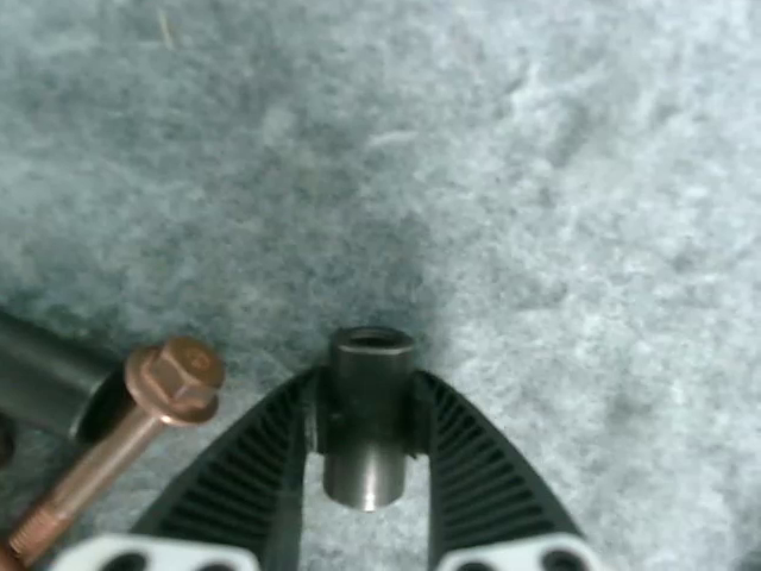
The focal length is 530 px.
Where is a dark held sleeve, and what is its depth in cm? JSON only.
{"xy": [365, 457], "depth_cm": 10.8}
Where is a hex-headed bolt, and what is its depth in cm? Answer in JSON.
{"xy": [175, 381], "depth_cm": 10.5}
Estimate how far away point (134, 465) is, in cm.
12.3
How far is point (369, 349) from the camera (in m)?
0.105
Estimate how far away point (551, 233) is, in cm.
11.4
